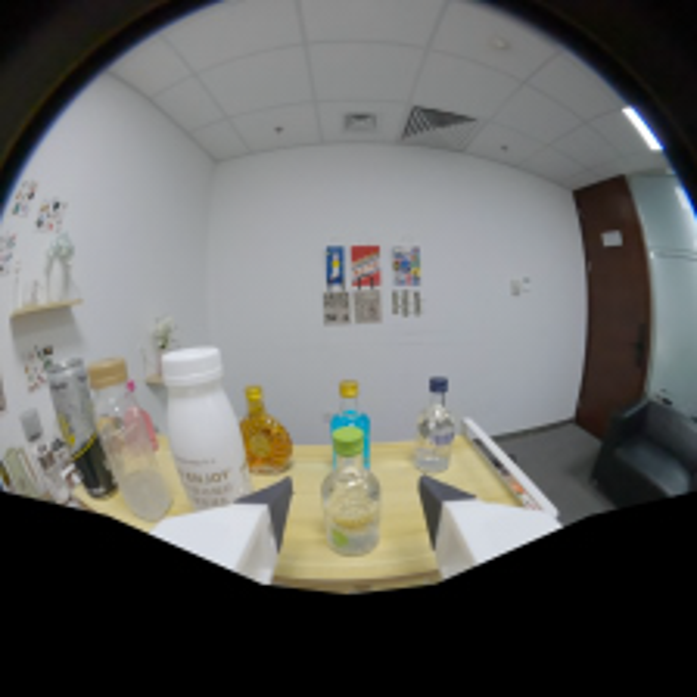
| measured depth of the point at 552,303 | 1.91 meters. |
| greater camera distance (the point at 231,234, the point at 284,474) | The point at 231,234. |
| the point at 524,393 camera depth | 2.04 meters. |
